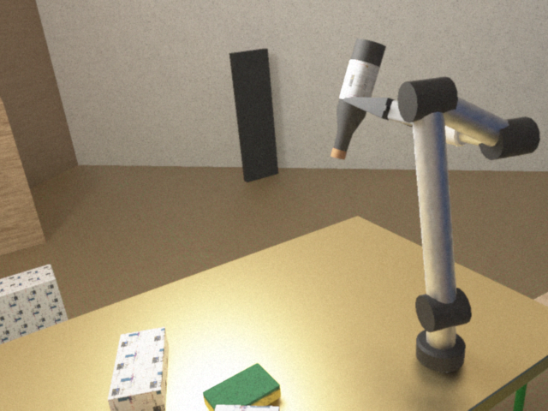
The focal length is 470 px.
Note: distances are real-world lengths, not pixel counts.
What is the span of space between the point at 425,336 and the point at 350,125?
0.416m

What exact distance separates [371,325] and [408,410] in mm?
200

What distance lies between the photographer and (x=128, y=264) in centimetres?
278.0

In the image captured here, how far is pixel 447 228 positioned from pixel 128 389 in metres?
0.533

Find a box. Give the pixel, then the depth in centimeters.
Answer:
[140, 372], 74.5 centimeters

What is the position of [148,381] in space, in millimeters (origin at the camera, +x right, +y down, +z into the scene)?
(-191, 268, 725)

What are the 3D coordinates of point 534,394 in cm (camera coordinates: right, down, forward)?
(91.1, 65.9, 165.1)

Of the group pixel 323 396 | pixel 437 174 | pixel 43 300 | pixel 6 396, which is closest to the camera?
pixel 437 174

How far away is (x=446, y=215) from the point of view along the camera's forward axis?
695 millimetres

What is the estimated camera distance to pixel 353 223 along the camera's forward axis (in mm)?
1267

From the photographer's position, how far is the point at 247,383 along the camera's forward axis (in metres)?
0.731

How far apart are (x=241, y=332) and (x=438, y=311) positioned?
0.361 meters

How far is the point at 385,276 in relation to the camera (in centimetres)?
101.6

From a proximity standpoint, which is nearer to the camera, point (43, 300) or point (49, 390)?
point (49, 390)

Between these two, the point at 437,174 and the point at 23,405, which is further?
the point at 23,405

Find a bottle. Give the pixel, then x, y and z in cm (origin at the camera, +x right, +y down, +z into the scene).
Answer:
[356, 88], at (16.0, -22.5, 91.3)

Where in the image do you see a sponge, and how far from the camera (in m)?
[244, 389], 0.720 m

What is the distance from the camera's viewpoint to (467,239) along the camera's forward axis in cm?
270.4

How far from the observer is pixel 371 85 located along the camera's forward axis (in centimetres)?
91.8

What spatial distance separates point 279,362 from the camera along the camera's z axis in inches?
31.58
